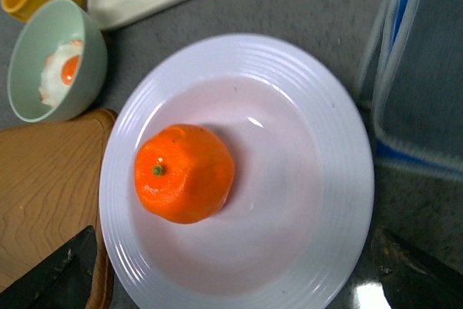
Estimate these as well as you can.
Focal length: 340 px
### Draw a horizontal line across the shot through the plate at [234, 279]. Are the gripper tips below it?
No.

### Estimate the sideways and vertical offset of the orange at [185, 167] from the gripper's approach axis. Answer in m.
The in-plane displacement from the gripper axis to the orange at [185, 167] amounts to 0.018 meters to the left and 0.044 meters down.

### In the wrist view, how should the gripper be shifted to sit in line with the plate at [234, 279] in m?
Roughly 0.016 meters to the right and 0.122 meters down.

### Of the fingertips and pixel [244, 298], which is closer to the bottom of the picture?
Pixel [244, 298] is closer to the bottom edge than the fingertips.

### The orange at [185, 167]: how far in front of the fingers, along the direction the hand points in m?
About 0.110 meters.

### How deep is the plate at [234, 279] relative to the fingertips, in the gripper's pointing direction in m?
Around 0.086 meters forward.

